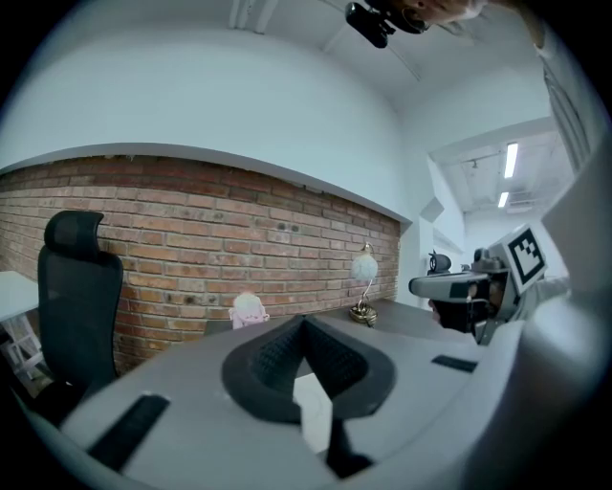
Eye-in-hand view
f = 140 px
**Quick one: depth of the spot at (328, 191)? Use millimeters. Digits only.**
750

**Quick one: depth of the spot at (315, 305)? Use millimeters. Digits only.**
754

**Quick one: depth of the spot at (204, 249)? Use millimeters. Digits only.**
517

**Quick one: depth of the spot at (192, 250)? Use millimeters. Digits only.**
494

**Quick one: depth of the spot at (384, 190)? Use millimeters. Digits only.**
888

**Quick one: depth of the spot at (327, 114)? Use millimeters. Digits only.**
678

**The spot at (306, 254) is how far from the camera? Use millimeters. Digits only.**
740

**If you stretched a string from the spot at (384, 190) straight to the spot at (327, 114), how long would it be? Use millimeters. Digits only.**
615

